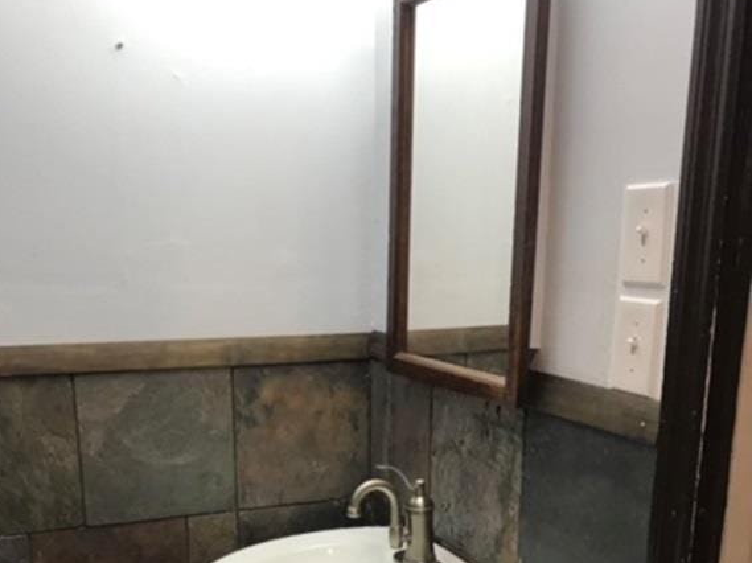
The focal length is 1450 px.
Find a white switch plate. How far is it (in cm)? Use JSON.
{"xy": [637, 345], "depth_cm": 178.5}
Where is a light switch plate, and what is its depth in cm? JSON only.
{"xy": [646, 234], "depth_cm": 174.8}
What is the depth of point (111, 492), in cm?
229.0
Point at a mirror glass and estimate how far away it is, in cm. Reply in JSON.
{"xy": [464, 167], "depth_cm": 207.8}
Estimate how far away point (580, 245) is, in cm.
186.2
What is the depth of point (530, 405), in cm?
196.8
